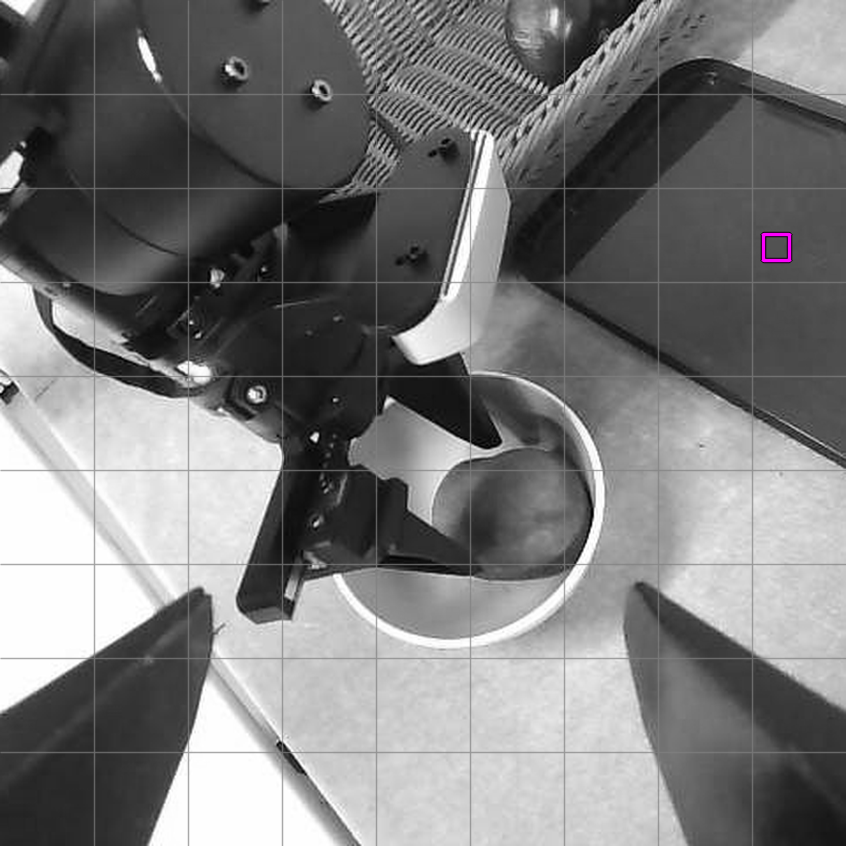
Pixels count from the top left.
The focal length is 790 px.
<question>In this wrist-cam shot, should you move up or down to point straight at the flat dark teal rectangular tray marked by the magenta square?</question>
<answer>up</answer>
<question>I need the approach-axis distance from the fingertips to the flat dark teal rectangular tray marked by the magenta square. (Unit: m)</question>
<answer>0.281</answer>
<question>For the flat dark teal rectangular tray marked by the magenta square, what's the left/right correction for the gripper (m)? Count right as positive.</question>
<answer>0.171</answer>
